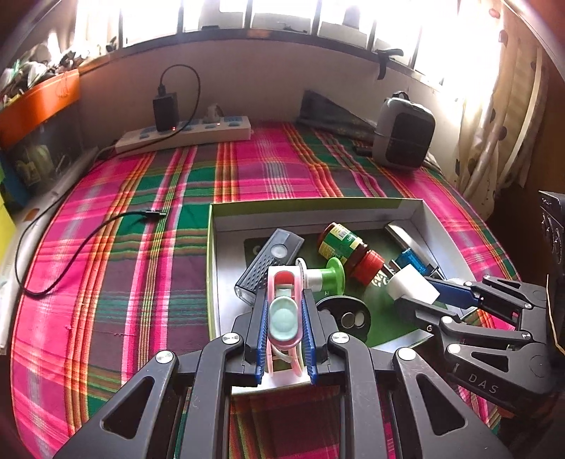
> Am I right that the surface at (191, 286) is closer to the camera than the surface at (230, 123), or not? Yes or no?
Yes
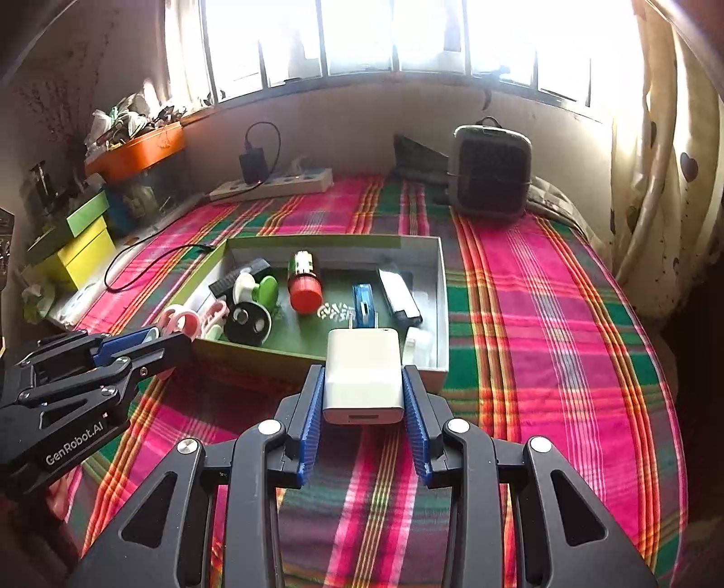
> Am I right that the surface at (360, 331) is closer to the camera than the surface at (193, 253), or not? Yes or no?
Yes
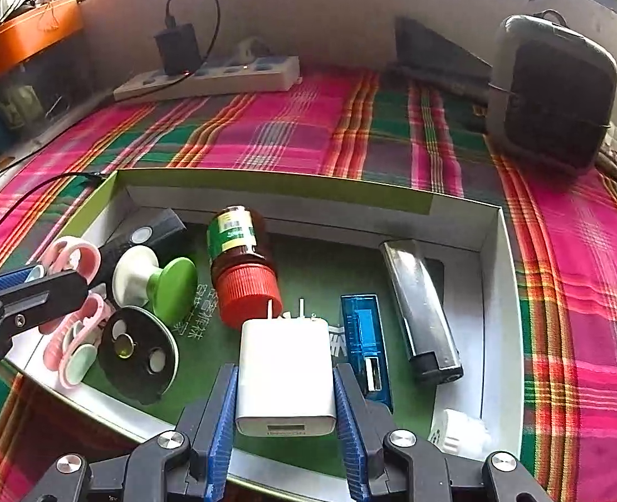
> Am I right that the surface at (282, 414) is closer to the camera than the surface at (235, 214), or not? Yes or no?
Yes
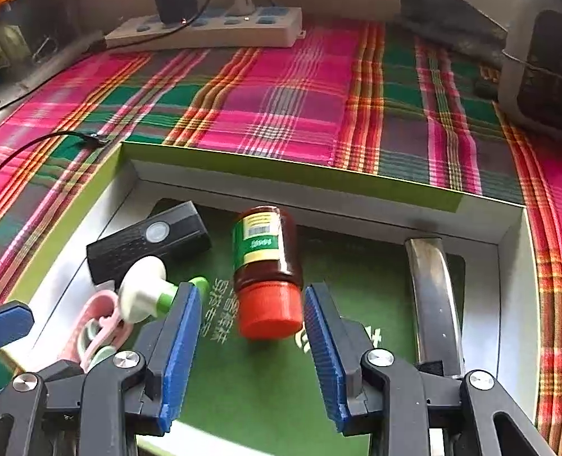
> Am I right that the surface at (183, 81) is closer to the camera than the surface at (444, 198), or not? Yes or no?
No
